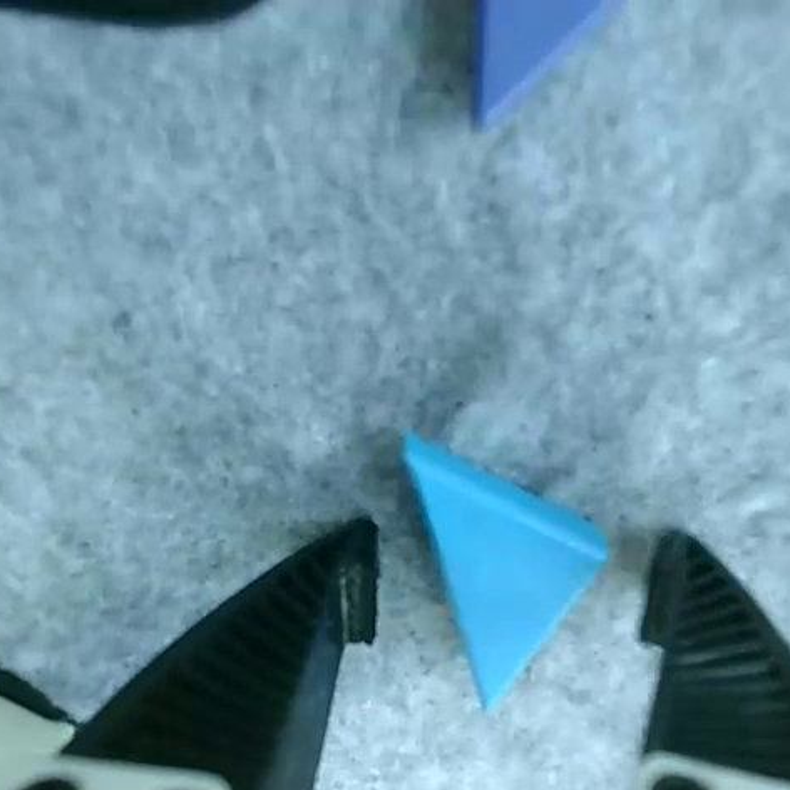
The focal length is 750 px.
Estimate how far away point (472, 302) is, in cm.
10.1
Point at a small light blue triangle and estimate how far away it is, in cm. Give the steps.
Position in the image: (516, 553)
Edges: (444, 573), (593, 527)
Apparent size = √((593 − 444)² + (573 − 527)²) = 156 px
Physical size ≈ 2.3 cm
Distance = focal length × physical size / apparent size = 750 × 2.3 / 156 = 11.1 cm
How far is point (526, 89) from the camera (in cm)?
8.4
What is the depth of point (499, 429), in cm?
10.8
